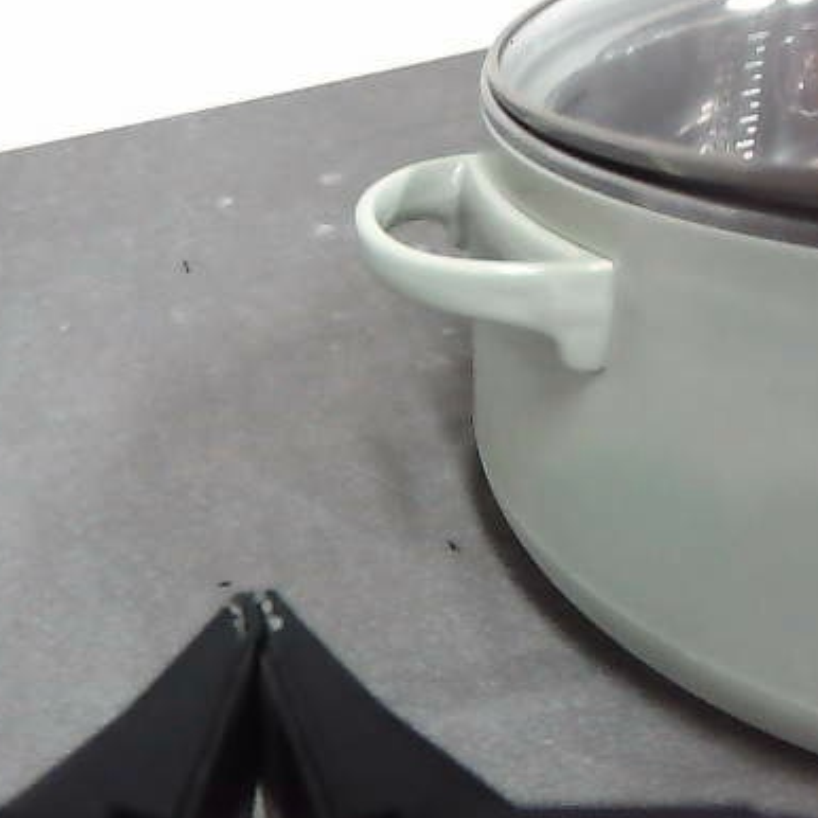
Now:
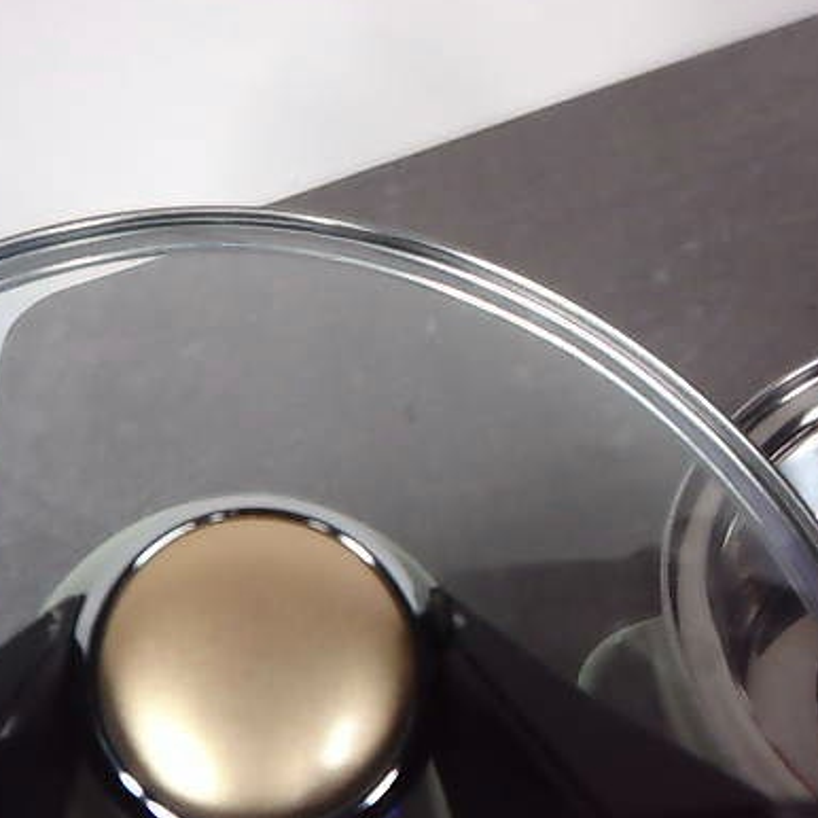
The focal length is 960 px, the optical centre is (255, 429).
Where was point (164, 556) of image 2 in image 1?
moved
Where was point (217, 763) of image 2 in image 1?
out of view
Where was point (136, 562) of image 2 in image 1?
moved
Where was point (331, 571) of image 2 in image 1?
moved
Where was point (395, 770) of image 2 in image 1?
moved
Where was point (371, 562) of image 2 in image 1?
moved
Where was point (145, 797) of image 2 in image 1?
moved
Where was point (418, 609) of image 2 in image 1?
on the gripper
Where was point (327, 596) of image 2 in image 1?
out of view
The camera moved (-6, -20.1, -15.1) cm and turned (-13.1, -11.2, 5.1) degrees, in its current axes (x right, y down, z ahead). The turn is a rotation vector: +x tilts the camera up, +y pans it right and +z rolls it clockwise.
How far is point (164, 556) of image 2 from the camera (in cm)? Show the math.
Same point in image 1: it moved, so can't triangulate
Estimated depth: about 11.5 cm
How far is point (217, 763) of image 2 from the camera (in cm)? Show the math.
Same point in image 1: out of view, so can't triangulate
Estimated depth: about 10.4 cm
